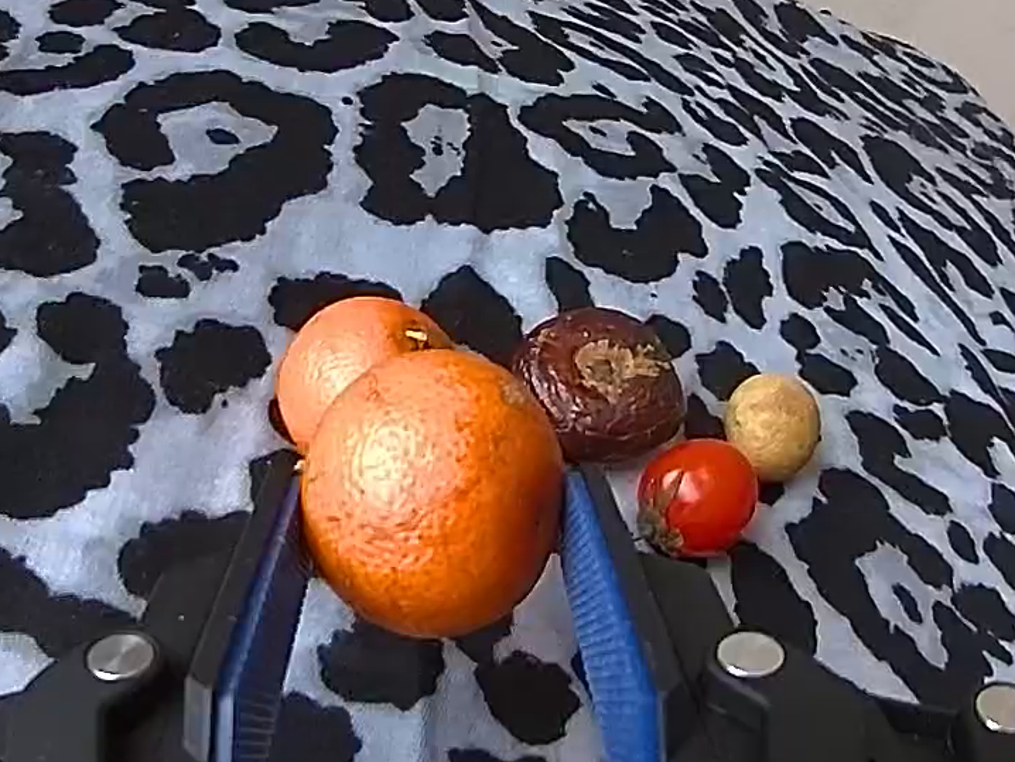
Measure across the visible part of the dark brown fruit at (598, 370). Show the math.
Physical size ~ 3.9 cm
Edge pixels: (565, 311), (645, 454)
Apparent size = sqrt((645 - 565)**2 + (454 - 311)**2) = 164 px
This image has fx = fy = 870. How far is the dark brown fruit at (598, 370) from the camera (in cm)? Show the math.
Distance from the camera = focal length * physical size / apparent size = 870 * 3.9 / 164 = 20.7 cm
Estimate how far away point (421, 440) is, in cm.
10.8
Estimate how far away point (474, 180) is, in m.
0.27
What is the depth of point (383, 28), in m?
0.32
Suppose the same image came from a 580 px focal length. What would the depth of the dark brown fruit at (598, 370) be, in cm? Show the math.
Distance from the camera = focal length * physical size / apparent size = 580 * 3.9 / 164 = 13.8 cm
